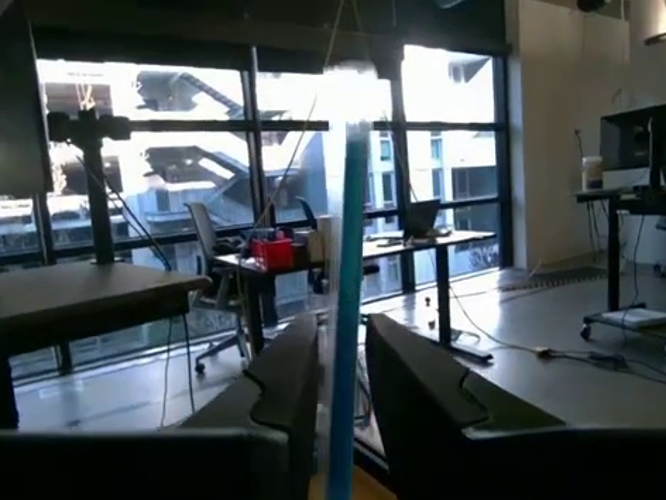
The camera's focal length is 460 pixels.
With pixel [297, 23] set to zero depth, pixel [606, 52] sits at 1.7 m.
